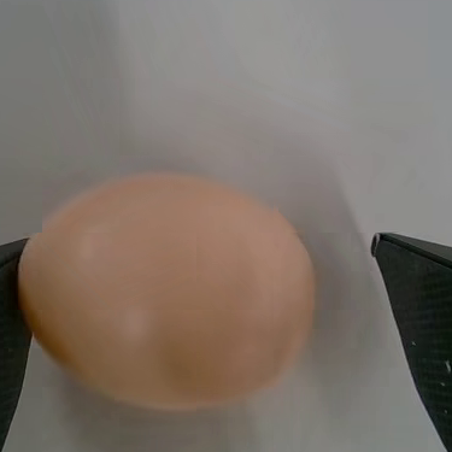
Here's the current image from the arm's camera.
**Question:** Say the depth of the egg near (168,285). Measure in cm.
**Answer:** It's 7.4 cm away.

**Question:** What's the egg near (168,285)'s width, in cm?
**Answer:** Looks like 5.1 cm.

